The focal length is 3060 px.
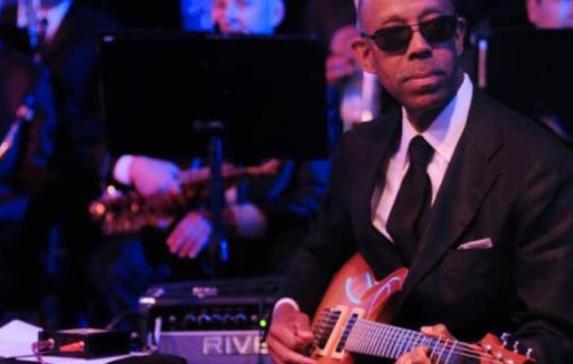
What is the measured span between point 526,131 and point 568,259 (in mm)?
549

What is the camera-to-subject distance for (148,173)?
1351cm

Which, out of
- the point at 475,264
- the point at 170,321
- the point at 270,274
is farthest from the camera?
the point at 270,274

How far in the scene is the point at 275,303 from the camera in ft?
28.5

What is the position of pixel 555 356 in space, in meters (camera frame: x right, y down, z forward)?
(0.64, 0.42, 7.24)

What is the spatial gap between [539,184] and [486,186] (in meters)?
0.18

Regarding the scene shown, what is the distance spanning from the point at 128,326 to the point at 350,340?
18.0 ft

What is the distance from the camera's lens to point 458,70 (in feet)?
27.2

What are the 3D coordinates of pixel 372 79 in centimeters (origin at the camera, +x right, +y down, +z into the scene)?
(37, -44, 1319)

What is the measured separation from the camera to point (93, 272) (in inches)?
537

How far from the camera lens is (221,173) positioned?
12.3 m

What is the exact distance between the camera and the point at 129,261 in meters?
13.6

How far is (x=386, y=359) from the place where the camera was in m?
7.82

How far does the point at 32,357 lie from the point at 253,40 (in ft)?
11.1

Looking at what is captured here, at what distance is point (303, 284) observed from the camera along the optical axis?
869cm

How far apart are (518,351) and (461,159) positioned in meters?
0.96

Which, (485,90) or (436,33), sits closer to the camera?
(436,33)

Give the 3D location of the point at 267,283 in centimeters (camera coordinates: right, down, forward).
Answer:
(-7, 36, 1080)

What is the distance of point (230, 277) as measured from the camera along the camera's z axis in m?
13.2

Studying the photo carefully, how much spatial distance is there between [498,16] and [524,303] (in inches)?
284

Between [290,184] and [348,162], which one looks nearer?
[348,162]

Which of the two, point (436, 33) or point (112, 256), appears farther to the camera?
point (112, 256)

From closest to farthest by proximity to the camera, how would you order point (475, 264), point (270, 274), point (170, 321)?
point (475, 264) < point (170, 321) < point (270, 274)
